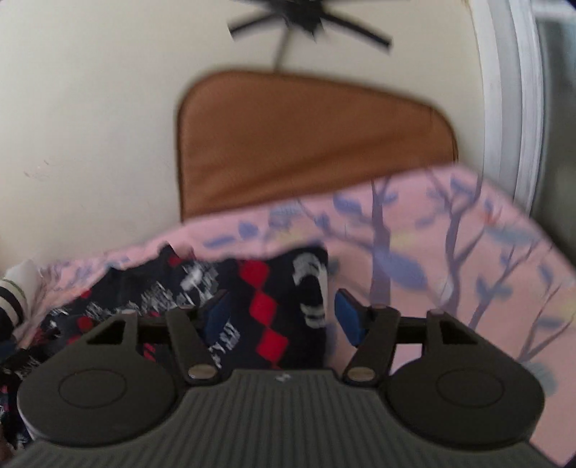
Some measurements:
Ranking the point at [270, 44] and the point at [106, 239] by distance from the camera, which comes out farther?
The point at [106, 239], by depth.

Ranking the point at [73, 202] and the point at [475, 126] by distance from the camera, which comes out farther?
The point at [73, 202], by depth.

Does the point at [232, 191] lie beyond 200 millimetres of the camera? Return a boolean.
True

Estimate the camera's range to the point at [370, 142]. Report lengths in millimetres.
Looks like 281 millimetres.

